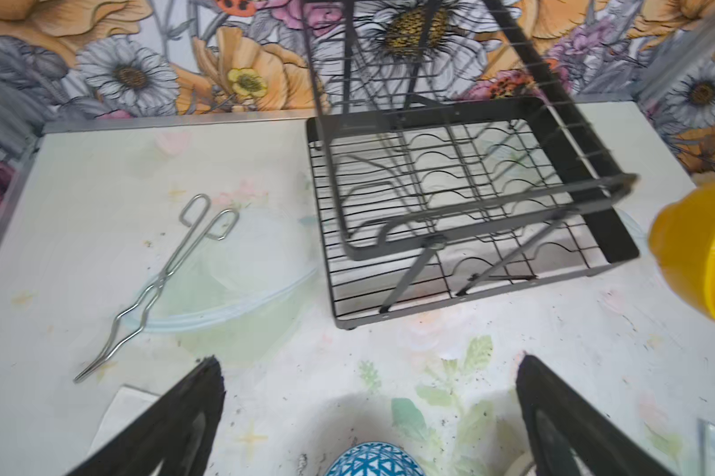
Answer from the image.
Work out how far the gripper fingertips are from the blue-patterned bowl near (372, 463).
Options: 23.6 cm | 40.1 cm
23.6 cm
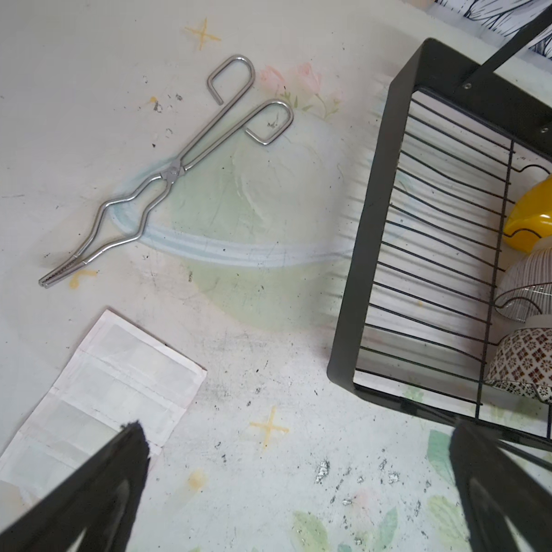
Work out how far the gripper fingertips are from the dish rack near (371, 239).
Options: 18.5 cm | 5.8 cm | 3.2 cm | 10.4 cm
18.5 cm
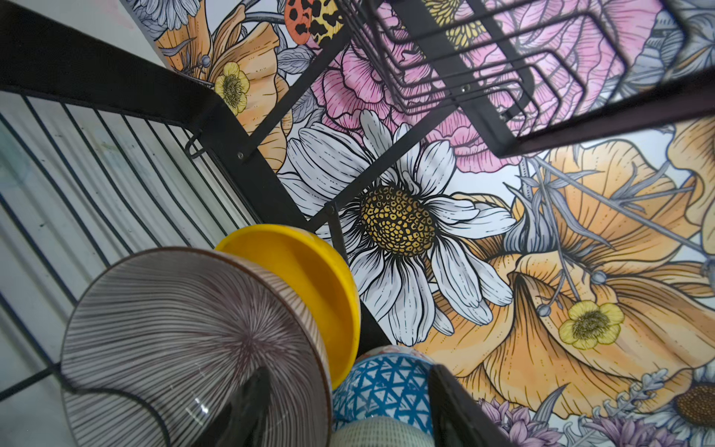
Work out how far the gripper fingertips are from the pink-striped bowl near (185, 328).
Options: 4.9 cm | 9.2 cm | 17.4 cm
9.2 cm
